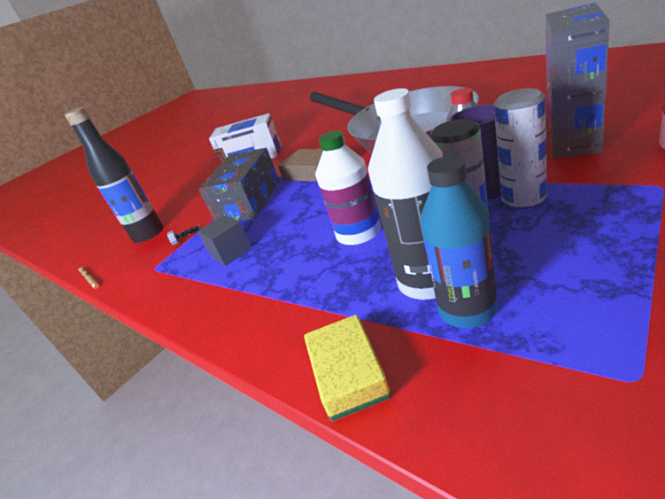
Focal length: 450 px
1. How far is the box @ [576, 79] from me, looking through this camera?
0.564 m.
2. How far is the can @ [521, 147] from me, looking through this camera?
0.506 m.
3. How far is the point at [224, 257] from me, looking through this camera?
0.635 m.
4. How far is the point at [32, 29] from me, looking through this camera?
1.445 m.
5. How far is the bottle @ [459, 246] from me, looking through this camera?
0.372 m.
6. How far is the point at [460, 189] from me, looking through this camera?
0.360 m.
